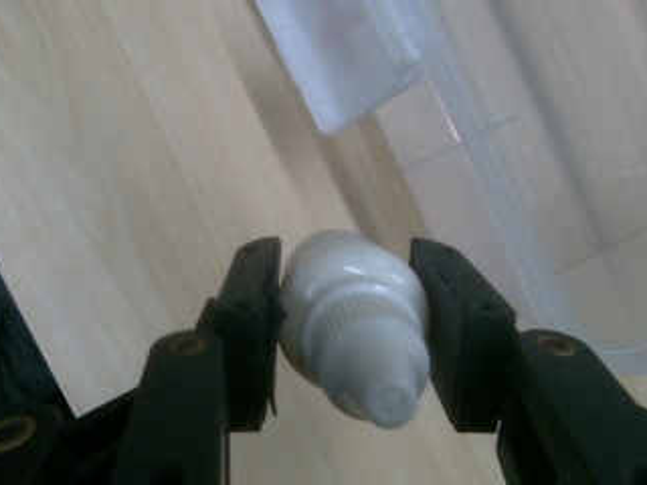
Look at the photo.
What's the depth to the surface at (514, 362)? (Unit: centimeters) 7 cm.
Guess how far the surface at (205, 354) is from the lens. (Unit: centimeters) 7 cm.
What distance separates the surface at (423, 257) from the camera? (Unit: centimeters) 10 cm.
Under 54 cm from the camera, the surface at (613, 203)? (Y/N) Y.
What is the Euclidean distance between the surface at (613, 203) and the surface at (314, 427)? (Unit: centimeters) 21 cm.
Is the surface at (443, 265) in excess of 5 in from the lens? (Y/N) N.
